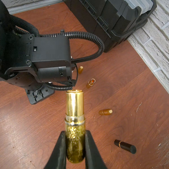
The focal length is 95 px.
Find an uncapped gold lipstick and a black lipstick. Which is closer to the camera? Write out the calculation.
Uncapped gold lipstick: at (91, 82), depth ≈ 34.2 cm
Black lipstick: at (125, 146), depth ≈ 28.4 cm
Depths: 28.4 < 34.2
Closer: black lipstick
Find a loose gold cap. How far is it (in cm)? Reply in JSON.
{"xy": [105, 112], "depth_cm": 31.2}
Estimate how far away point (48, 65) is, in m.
0.132
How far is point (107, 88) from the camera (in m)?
0.399
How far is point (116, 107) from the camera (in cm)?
37.9
